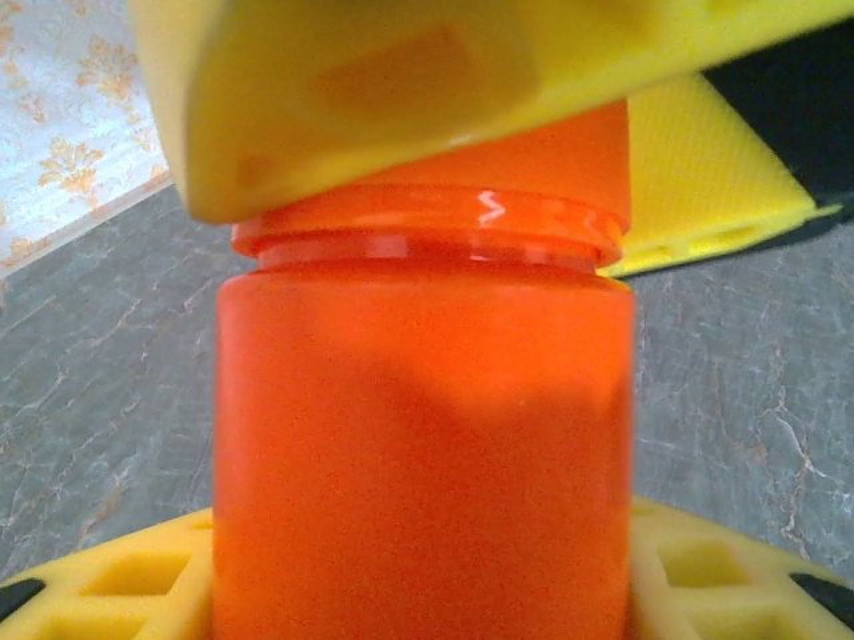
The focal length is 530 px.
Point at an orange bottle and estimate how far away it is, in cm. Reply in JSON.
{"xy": [424, 380], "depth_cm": 5.3}
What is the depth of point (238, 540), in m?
0.061
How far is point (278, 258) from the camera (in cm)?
6.2
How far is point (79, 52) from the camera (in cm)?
44.3
